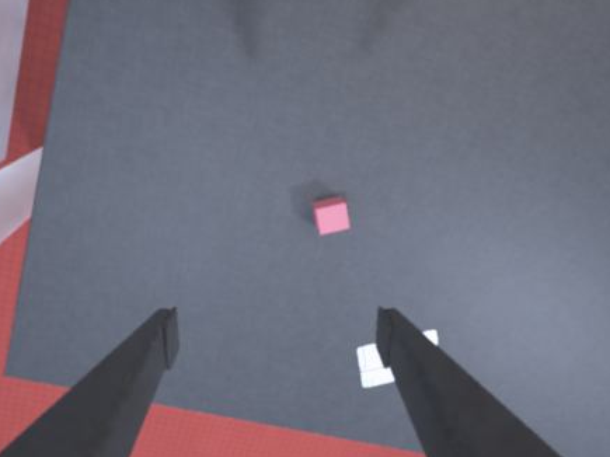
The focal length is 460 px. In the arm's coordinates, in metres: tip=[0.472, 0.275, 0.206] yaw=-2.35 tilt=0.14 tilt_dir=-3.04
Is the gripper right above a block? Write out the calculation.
Block: pixel (330, 215)
Spot straight below the gripper: (244, 160)
Error right in the image ≈ 0.073 m
Error up in the image ≈ -0.046 m
Image right, in the arm's axes = (cos(yaw), sin(yaw)) = (cos(-2.35), sin(-2.35)) = (-0.703, -0.711)
Image up, in the arm's axes = (-sin(yaw), cos(yaw)) = (0.711, -0.703)
Move = error right * image right + error up * image up = 0.073 * (-0.703, -0.711) + (-0.046) * (0.711, -0.703) = (-0.084, -0.020) m
Goal = tip + move = (0.472, 0.275) + (-0.084, -0.020) = (0.388, 0.255) m
Distance to move = sqrt((-0.084)^2 + (-0.020)^2) = 0.086 m
Lined up (within 0.02 m)? 0.086 >= 0.02, so no
